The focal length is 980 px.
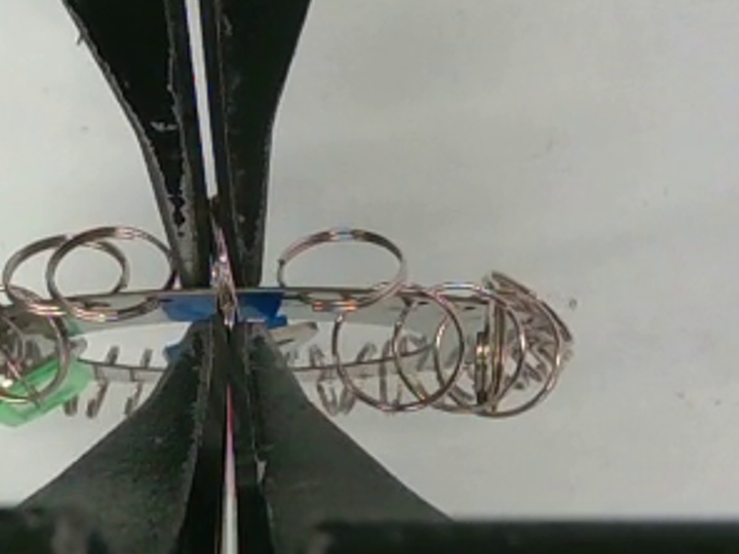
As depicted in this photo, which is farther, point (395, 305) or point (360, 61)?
point (360, 61)

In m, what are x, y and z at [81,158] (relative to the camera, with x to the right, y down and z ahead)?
(-0.120, -0.049, 0.392)

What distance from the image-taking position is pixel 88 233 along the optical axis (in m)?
0.368

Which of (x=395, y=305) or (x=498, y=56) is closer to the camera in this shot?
(x=395, y=305)

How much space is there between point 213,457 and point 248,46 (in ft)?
0.196

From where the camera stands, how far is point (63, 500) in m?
0.081

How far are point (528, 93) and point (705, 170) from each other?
3.33 inches

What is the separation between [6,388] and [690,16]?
1.238ft

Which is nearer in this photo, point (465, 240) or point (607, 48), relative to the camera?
point (465, 240)

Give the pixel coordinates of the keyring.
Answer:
[428, 348]

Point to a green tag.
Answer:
(28, 380)

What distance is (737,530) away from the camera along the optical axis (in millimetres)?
37

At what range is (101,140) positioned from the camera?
39.5 cm

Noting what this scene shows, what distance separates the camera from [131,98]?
133mm

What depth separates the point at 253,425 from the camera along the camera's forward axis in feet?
0.330

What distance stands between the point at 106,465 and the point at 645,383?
0.361 metres

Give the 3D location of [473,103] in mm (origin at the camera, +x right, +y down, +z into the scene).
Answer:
(44, -76, 432)

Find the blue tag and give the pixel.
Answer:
(185, 310)

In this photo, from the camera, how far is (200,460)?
0.091m

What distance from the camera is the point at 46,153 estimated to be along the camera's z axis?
1.278 feet
